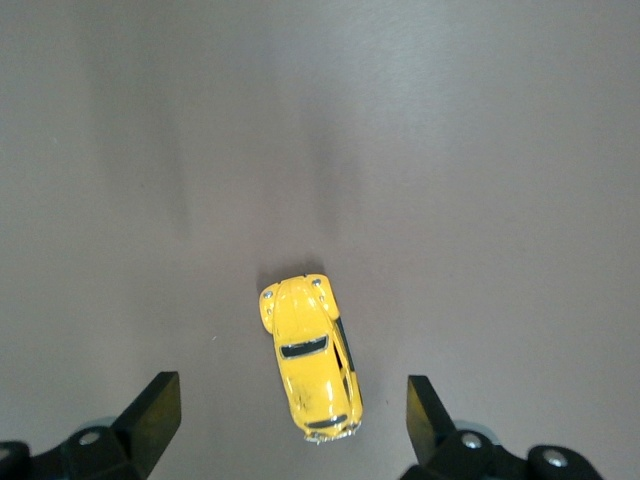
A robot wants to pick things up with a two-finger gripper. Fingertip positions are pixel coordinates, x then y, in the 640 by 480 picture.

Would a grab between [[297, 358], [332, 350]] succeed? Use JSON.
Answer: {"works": false, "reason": "too_narrow"}

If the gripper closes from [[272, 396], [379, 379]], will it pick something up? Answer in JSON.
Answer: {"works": true}

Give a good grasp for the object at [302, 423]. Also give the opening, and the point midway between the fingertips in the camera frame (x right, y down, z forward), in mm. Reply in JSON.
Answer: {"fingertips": [[269, 365], [361, 343]], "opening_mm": 62, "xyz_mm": [-5, 73, 250]}

